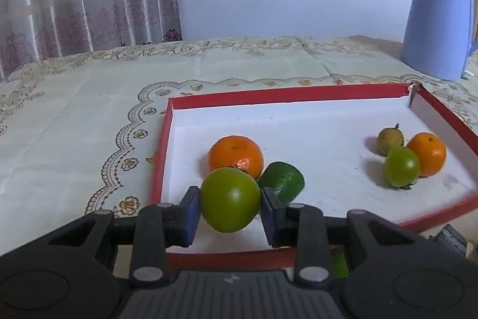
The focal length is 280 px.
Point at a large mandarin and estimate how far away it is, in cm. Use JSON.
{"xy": [236, 157], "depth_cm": 21.0}
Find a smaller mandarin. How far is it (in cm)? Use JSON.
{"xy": [426, 154], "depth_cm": 20.8}
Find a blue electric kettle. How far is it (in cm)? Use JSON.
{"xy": [441, 22], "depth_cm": 39.5}
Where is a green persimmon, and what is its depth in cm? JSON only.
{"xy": [230, 201], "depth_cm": 13.2}
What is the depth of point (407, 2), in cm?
88.5
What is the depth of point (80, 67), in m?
0.487
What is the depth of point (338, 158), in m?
0.251
